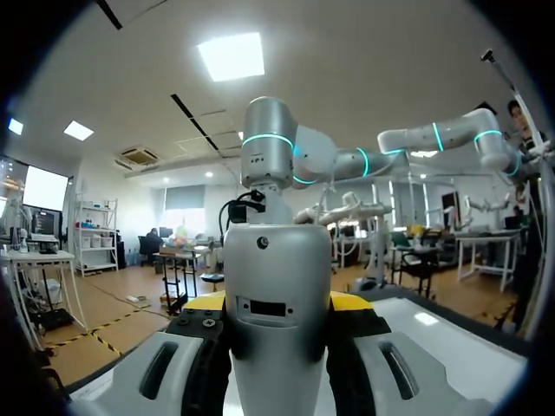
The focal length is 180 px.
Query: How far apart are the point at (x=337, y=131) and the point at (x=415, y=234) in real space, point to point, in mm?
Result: 3034 mm
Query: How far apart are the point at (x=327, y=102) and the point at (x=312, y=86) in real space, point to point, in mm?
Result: 394 mm
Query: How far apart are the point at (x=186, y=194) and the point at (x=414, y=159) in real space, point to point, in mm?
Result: 6140 mm
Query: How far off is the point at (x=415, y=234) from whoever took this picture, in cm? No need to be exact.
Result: 353 cm
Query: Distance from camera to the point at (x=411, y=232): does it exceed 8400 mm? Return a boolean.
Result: False
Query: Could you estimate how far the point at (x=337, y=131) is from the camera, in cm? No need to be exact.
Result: 281 cm
